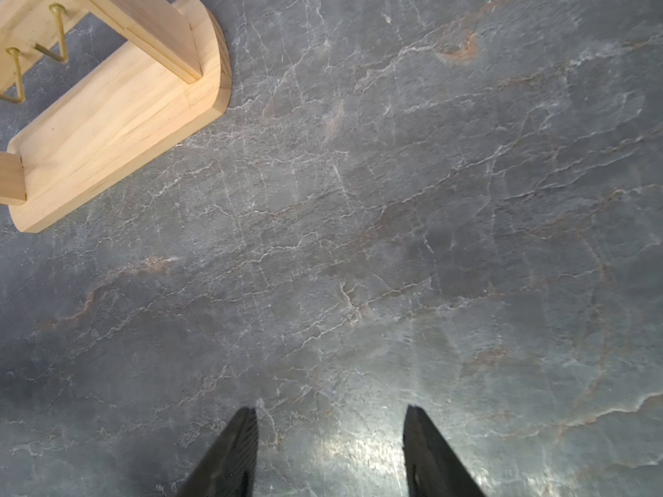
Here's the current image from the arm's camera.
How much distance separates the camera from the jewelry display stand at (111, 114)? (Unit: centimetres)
24.9 cm.
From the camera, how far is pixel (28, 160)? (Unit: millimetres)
Depth: 286 mm.
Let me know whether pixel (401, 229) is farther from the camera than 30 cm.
no
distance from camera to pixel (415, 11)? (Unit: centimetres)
Approximately 18.3 cm.
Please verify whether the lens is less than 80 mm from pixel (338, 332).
no
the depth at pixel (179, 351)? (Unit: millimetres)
Roughly 231 mm from the viewpoint.
